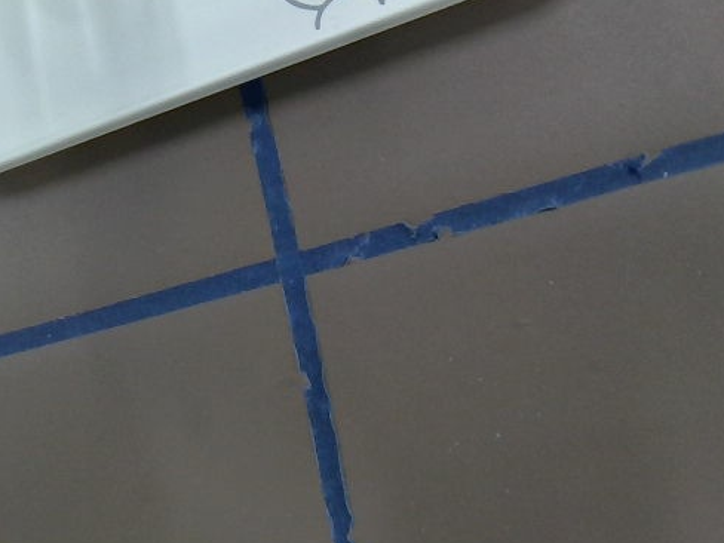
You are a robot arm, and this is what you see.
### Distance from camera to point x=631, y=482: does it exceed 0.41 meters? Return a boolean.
False

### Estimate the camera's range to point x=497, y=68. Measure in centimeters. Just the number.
25

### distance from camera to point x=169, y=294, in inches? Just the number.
11

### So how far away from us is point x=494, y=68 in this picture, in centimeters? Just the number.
25

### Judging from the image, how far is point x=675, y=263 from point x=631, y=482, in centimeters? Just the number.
7

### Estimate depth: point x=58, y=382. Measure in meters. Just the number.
0.29

